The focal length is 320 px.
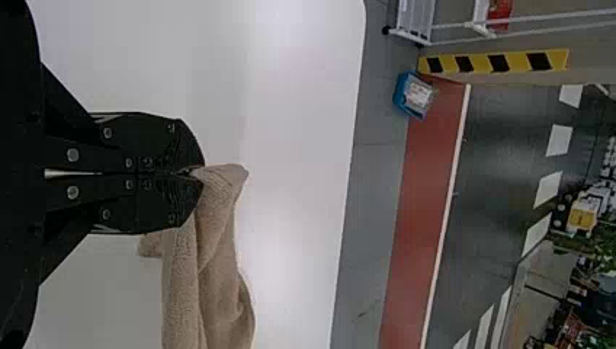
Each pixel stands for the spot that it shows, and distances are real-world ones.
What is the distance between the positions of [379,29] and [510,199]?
3.82 metres

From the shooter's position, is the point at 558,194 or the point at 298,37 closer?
the point at 298,37

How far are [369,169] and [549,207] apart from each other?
671.3 cm

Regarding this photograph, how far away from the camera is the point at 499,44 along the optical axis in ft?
5.60

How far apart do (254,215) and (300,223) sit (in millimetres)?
90

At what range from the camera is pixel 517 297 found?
581.5 centimetres

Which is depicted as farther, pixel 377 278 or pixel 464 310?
pixel 464 310

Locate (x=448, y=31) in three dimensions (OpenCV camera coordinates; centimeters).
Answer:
(84.8, -86.0, 189.2)

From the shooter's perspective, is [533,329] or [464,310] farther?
[533,329]

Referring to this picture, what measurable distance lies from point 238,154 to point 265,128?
0.05m

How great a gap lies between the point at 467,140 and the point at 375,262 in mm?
1550

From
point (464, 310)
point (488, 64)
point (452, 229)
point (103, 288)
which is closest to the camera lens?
point (103, 288)

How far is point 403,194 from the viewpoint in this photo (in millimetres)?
2313

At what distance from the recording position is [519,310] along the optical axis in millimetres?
6171

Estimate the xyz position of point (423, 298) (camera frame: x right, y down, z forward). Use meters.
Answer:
(1.101, 1.200, 2.989)

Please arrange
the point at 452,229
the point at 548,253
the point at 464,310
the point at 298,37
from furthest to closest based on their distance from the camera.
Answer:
the point at 548,253 → the point at 464,310 → the point at 452,229 → the point at 298,37

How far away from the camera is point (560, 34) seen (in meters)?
1.51

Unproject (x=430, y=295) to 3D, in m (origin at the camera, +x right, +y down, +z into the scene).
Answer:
(1.215, 1.217, 3.103)

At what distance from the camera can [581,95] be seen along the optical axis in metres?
6.52

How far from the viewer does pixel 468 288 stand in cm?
390.7

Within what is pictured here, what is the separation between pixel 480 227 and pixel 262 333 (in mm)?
3889

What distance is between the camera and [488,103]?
10.272ft

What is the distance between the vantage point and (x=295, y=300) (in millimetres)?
548
